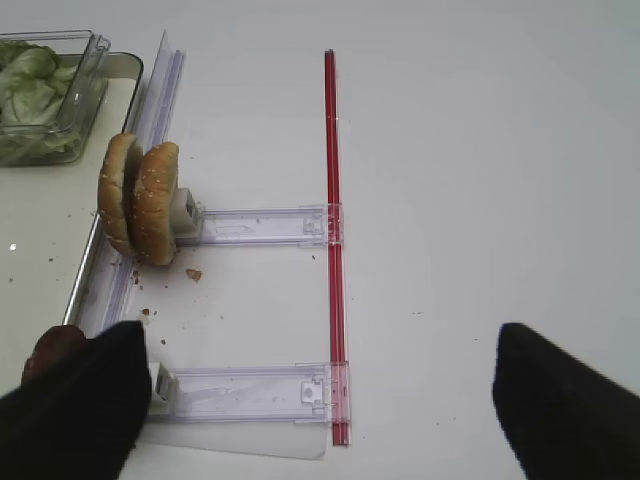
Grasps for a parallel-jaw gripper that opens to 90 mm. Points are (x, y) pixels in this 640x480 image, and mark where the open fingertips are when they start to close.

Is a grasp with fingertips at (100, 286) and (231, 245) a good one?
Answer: No

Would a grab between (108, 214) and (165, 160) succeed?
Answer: No

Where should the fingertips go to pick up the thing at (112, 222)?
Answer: [[83, 205], [206, 169]]

